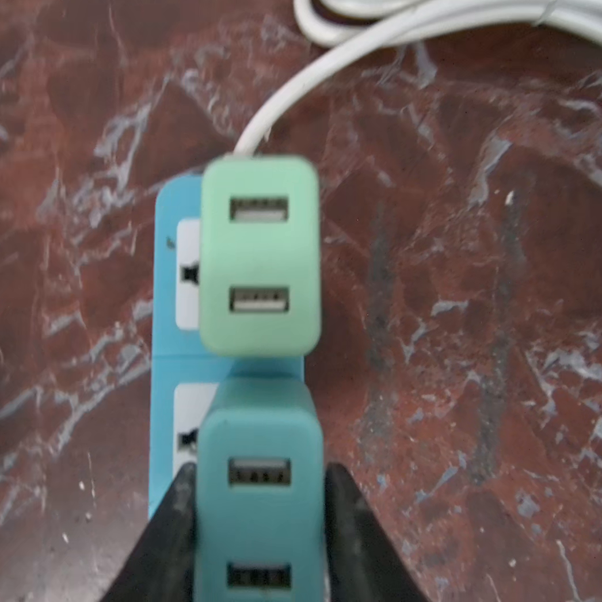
Compared with the power strip located at <175, 359>, does the teal plug located at <261, 528> need the focus ring turned more toward infinity?
No.
If a printer prints this photo starting from its top edge, which of the power strip located at <175, 359> or the teal plug located at <261, 528> gets printed first?
The power strip.
